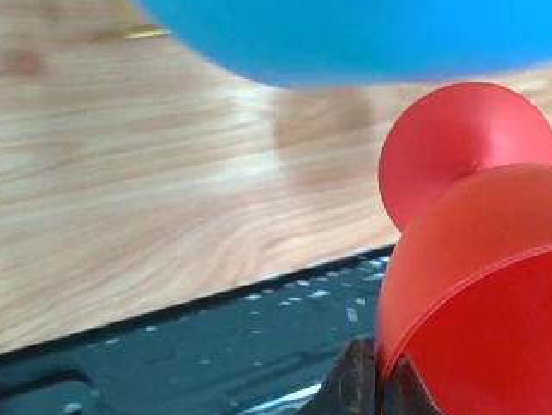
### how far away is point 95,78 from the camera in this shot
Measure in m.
~0.291 m

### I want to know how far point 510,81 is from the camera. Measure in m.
~0.372 m

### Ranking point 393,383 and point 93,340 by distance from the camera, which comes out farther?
point 93,340

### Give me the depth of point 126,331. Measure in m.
~0.321 m

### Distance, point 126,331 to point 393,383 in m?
~0.227 m

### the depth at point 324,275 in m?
~0.354 m

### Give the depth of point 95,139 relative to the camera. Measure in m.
~0.297 m

